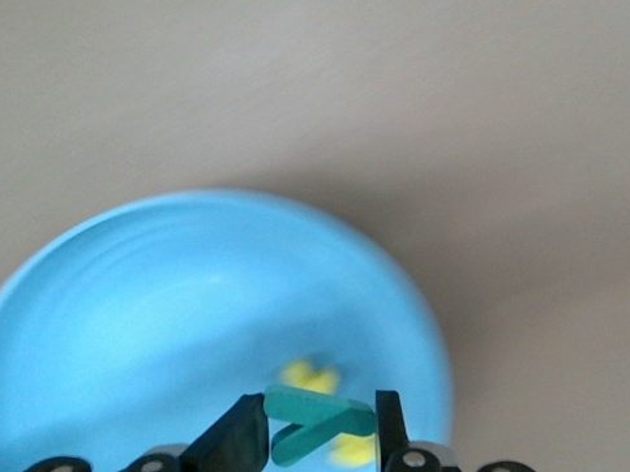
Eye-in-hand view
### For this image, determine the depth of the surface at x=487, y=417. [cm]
It's 25 centimetres away.

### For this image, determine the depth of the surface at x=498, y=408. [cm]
It's 25 centimetres away.

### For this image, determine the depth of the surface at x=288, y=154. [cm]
It's 22 centimetres away.

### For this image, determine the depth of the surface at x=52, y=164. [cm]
It's 22 centimetres away.

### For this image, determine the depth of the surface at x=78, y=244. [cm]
It's 21 centimetres away.

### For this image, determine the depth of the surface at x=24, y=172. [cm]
It's 22 centimetres away.

